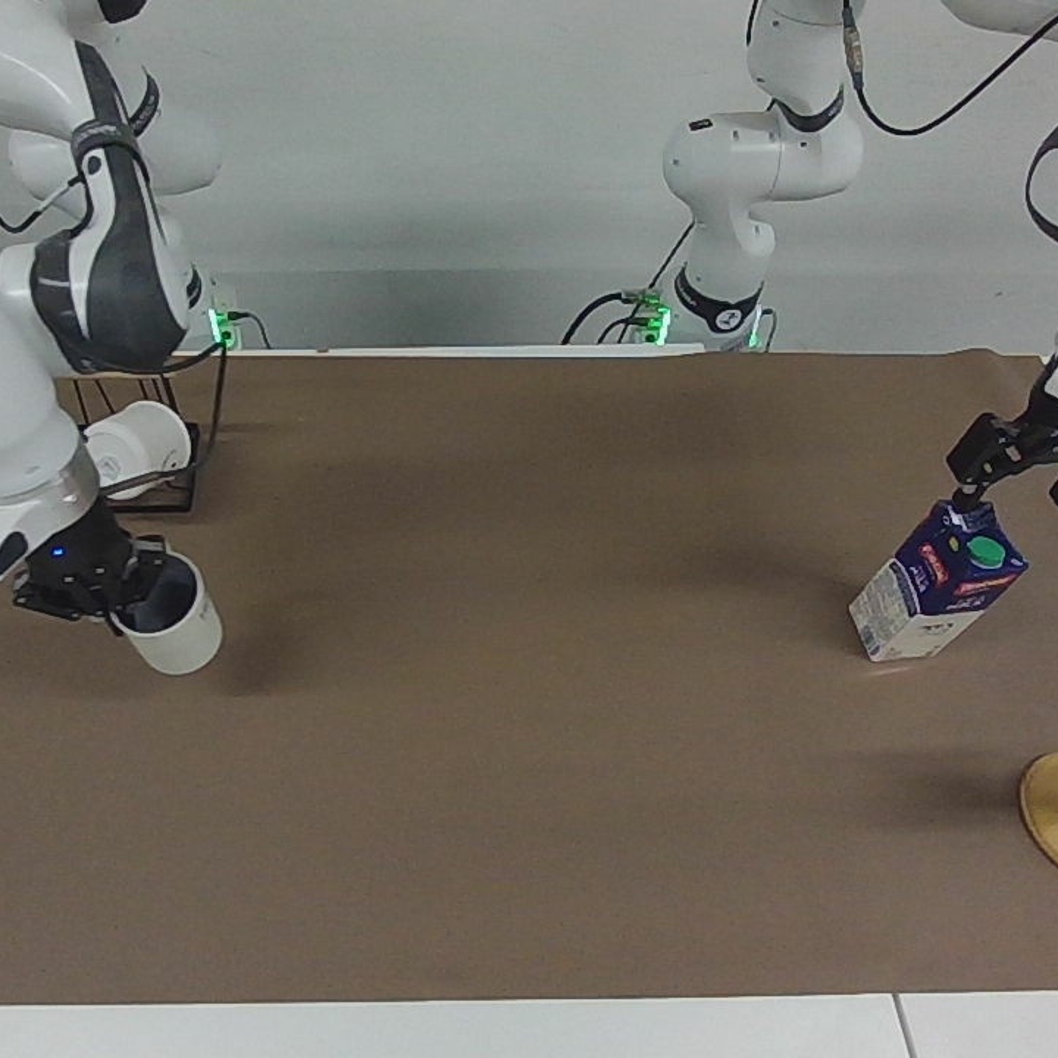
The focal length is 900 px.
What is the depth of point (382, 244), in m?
1.840
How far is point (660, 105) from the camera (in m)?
1.619
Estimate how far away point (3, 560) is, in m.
0.615
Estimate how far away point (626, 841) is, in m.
0.864
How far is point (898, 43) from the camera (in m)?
1.547
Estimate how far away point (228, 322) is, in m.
1.381
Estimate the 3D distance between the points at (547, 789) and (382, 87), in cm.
124.1
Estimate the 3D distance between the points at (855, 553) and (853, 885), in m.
0.389
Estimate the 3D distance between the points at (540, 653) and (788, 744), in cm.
26.9
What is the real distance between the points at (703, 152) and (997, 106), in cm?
93.3
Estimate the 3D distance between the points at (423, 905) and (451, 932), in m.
0.034
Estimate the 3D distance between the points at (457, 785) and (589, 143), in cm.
127.3
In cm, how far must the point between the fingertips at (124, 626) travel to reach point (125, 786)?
18.0
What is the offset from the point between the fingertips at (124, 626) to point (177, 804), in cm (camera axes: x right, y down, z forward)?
3.0, 18.0, 6.1
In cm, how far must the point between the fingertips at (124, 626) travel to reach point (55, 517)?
20.5
